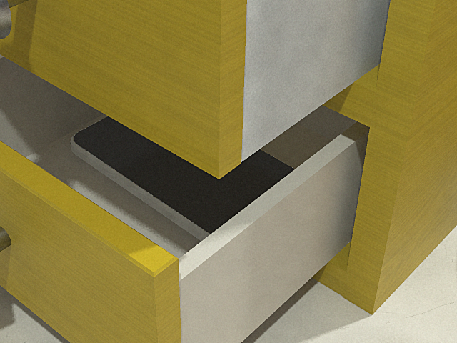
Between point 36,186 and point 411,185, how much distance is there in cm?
16.2

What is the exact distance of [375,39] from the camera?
318 millimetres

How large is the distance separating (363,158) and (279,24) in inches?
4.87

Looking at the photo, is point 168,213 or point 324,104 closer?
point 324,104

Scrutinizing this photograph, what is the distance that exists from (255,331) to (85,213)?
0.13m

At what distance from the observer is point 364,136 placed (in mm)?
352

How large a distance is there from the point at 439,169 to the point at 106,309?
170 mm

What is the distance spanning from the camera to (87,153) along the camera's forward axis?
0.43m

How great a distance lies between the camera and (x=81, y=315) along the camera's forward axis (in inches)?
12.49

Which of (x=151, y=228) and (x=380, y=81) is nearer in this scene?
(x=380, y=81)

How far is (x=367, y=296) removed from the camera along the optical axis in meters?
0.38

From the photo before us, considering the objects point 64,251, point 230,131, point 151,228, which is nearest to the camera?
point 230,131

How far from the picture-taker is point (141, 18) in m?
0.25

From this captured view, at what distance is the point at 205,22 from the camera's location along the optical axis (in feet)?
0.76

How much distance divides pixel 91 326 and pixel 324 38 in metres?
0.15

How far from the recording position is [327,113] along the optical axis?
45.2 centimetres

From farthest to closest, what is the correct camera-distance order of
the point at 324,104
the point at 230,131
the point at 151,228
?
the point at 151,228
the point at 324,104
the point at 230,131

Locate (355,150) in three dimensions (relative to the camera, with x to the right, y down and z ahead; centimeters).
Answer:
(5.8, -1.0, 35.1)

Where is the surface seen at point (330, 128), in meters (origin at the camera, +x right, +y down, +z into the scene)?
(0.061, -0.025, 0.456)

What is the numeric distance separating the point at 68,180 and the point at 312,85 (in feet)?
0.60

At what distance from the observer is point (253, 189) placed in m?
0.41

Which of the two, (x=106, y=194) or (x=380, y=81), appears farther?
(x=106, y=194)

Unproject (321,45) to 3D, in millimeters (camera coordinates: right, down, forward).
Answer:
(34, -47, 285)
